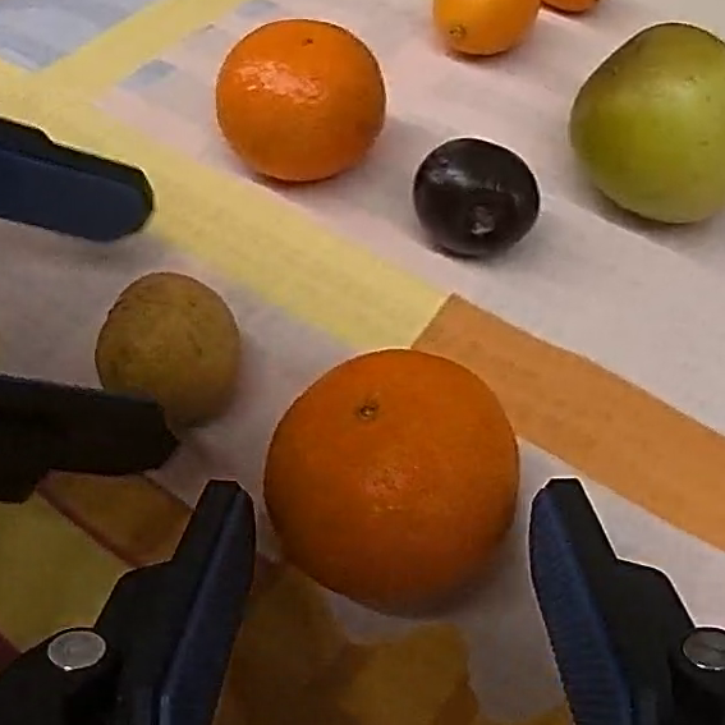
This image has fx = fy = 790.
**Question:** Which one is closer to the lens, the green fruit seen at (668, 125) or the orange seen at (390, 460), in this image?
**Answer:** orange

